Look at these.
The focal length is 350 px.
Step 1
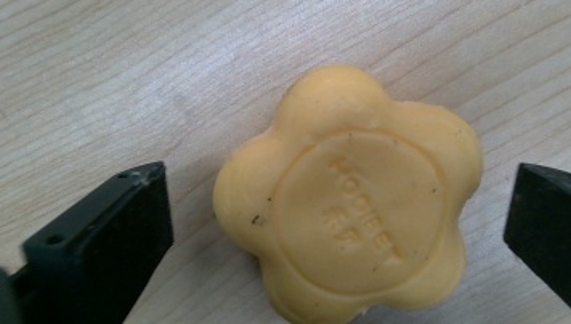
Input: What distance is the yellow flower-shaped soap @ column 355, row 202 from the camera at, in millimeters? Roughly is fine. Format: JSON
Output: {"value_mm": 77}
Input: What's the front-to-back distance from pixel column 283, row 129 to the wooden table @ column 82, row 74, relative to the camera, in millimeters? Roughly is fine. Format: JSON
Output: {"value_mm": 26}
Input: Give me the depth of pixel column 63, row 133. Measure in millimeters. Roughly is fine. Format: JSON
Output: {"value_mm": 110}
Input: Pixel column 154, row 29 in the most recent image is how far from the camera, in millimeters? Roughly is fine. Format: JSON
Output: {"value_mm": 105}
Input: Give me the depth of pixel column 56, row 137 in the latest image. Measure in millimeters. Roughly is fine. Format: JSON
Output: {"value_mm": 110}
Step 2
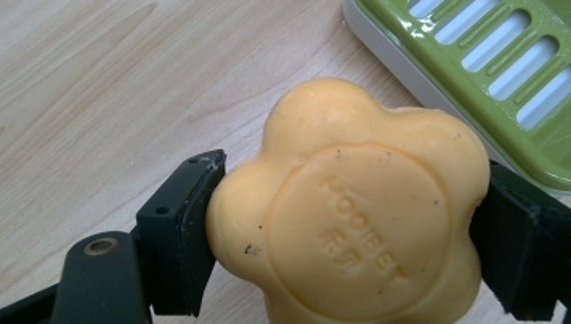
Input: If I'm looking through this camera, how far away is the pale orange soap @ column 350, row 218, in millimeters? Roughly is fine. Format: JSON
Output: {"value_mm": 64}
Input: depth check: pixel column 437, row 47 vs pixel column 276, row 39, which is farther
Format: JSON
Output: {"value": "pixel column 276, row 39"}
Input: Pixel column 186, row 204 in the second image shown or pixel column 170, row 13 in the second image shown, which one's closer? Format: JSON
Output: {"value": "pixel column 186, row 204 in the second image shown"}
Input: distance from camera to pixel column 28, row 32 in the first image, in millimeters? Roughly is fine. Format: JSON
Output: {"value_mm": 106}
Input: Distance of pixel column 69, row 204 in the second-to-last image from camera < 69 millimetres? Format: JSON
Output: {"value": false}
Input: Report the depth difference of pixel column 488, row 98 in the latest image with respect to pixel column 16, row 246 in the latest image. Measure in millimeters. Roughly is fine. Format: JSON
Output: {"value_mm": -40}
